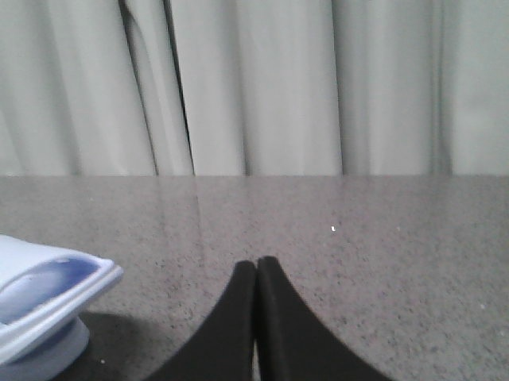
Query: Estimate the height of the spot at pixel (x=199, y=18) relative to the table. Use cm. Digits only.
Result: 25.9
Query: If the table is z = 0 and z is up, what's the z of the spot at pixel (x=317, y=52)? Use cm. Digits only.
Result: 19.6
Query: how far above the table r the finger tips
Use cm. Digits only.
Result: 13.7
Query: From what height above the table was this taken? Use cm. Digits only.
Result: 20.5
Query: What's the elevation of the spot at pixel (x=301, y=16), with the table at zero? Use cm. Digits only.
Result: 24.8
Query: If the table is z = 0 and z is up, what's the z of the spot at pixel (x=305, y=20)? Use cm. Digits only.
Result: 24.2
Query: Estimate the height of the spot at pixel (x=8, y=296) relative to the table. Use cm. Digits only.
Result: 7.4
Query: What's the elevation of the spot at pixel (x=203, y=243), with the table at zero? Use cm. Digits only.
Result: 0.0
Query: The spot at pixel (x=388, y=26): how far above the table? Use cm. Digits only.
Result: 22.3
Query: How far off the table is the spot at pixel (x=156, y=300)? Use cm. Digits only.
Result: 0.0
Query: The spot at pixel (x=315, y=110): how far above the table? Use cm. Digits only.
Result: 10.9
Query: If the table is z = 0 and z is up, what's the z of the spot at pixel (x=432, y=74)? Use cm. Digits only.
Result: 15.1
